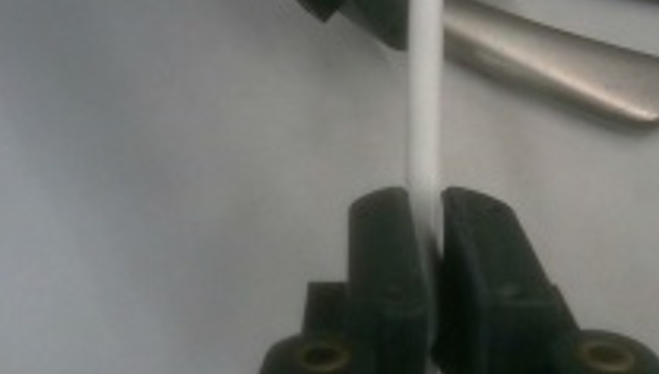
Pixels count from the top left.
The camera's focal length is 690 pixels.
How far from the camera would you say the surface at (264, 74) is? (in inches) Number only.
6.3
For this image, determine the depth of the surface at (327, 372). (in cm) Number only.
6.6
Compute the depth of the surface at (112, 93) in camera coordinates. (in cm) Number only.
16.2
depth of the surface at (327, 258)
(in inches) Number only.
6.0
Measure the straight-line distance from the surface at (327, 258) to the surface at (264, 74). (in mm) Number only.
45
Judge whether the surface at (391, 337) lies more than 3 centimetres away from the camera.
yes
